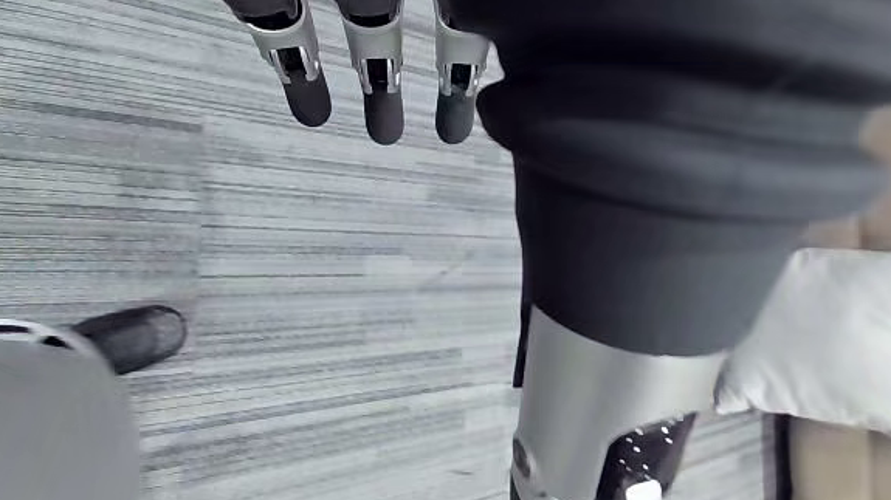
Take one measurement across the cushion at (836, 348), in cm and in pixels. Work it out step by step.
Real size ≈ 38.3 cm
Edges: (833, 423), (840, 251)
Size in pixels = √((840 − 833)² + (423 − 251)²) = 172 px
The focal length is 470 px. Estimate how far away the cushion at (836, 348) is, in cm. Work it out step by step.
Depth = focal length × real size ÷ size in pixels = 470 × 38.3 ÷ 172 = 104.7 cm
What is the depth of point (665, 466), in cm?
8.0
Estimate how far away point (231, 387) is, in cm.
56.3
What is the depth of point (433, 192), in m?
0.701
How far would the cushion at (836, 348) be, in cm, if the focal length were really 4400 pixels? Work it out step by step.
Depth = focal length × real size ÷ size in pixels = 4400 × 38.3 ÷ 172 = 979.8 cm
